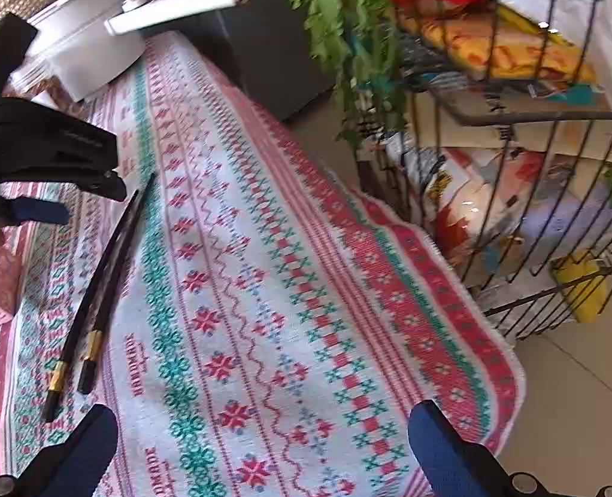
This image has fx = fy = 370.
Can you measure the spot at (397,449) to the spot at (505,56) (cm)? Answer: 17.8 cm
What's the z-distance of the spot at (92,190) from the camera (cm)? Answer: 20.5 cm
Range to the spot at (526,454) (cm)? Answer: 37.5 cm
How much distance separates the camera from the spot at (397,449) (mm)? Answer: 137 mm
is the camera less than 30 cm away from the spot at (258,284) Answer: yes
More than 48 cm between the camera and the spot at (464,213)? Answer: no
